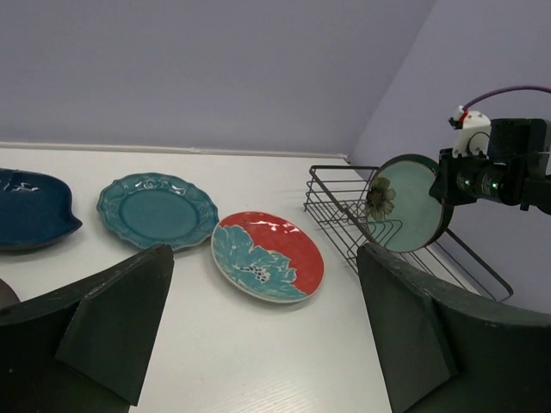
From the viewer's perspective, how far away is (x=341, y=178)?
3.227 feet

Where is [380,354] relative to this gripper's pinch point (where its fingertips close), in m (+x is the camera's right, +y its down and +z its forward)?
(0.043, 0.035, -0.029)

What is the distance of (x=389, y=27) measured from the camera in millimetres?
862

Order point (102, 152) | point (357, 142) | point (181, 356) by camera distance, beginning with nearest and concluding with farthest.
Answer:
1. point (181, 356)
2. point (102, 152)
3. point (357, 142)

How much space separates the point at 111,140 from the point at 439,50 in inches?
33.11

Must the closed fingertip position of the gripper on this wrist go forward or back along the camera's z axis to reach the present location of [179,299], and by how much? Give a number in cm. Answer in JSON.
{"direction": "forward", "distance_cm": 34.4}

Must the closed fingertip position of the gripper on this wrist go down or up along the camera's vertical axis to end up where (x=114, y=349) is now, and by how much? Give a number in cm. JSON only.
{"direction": "down", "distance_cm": 2.5}

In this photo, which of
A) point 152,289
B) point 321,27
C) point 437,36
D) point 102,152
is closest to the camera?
point 152,289

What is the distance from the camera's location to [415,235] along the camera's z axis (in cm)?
71.6

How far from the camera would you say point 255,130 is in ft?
2.938

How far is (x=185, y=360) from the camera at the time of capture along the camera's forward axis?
16.94 inches

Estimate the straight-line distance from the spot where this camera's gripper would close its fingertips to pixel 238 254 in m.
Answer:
0.452

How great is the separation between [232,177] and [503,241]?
651 mm

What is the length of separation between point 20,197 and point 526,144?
727 millimetres

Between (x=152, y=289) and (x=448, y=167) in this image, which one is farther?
(x=448, y=167)

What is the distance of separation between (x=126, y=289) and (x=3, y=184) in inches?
21.45

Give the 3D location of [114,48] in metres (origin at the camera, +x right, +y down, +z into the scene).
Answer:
(-0.298, -0.298, 0.610)

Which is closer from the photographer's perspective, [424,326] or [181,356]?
[424,326]

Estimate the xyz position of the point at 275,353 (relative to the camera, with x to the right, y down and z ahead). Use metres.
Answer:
(-0.003, 0.204, 0.484)

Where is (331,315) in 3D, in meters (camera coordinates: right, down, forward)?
(0.090, 0.177, 0.574)

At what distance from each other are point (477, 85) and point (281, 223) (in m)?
0.587

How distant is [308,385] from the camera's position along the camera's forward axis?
0.464 meters

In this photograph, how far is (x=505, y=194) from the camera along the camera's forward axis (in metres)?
0.472

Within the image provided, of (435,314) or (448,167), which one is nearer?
(435,314)

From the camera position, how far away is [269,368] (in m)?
0.462

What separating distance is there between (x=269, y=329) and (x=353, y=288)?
208 millimetres

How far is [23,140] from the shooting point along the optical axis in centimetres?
64.2
